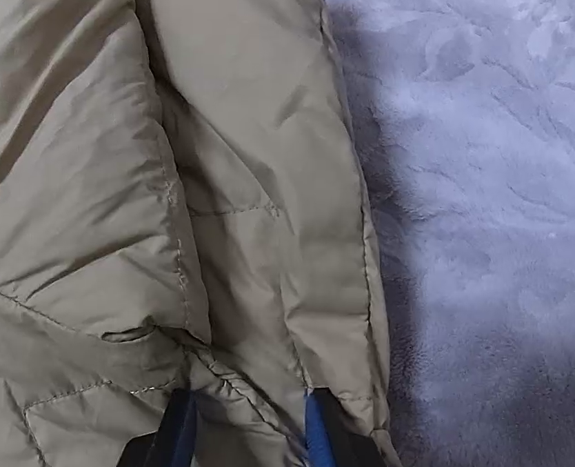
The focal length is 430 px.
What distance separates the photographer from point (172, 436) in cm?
8.6

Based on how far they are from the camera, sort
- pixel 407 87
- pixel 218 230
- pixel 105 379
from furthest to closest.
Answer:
pixel 407 87
pixel 218 230
pixel 105 379

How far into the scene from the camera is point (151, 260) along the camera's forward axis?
11.4 centimetres

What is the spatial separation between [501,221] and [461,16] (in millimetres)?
102

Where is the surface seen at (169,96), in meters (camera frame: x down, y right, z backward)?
(-0.051, -0.042, -0.146)

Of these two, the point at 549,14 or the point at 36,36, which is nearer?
the point at 36,36

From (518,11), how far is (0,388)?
10.23 inches

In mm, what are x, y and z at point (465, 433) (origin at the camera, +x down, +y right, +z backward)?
(65, 62, -125)

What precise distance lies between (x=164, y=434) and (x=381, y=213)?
108mm

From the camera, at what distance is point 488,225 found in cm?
14.0

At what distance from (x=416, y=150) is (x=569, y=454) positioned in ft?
0.41

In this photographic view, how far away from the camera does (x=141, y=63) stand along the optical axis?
13.2cm

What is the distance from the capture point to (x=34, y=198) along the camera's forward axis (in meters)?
0.12

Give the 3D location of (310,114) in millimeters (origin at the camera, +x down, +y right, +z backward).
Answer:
(-36, 7, -124)

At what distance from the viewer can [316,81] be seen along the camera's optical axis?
125 mm

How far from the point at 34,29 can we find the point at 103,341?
11.5 centimetres

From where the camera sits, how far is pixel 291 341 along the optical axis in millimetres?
123

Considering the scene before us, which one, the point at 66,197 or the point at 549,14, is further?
the point at 549,14

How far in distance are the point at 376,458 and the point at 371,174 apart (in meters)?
0.11

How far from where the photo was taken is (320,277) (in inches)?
4.64

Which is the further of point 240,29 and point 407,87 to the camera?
point 407,87

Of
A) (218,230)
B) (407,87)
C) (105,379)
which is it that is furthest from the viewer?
(407,87)

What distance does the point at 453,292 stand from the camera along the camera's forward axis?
139 mm
